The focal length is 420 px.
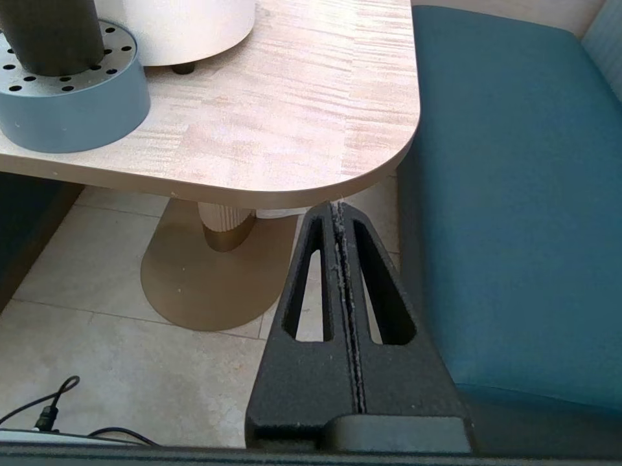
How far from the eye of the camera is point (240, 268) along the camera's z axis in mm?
1065

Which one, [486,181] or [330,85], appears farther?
[486,181]

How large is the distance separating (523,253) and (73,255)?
1.021m

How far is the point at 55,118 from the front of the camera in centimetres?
27.9

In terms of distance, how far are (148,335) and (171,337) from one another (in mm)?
52

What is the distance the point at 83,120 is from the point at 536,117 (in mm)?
862

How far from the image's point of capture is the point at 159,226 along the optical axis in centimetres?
113.2

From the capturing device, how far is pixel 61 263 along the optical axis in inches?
40.45

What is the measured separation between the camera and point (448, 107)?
875 mm

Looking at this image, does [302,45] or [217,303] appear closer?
[302,45]

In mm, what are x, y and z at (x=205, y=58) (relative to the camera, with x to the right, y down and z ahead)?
(-106, -174, 409)

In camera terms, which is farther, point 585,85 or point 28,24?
point 585,85

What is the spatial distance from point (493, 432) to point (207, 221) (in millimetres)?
744

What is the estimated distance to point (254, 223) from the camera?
1.159 metres

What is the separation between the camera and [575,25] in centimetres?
125.1

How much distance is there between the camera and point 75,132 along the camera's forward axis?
294mm

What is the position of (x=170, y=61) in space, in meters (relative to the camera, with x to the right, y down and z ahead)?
(-0.127, -0.154, 0.367)

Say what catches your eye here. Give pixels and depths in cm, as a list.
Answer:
- cup (49, 32): 26.7 cm
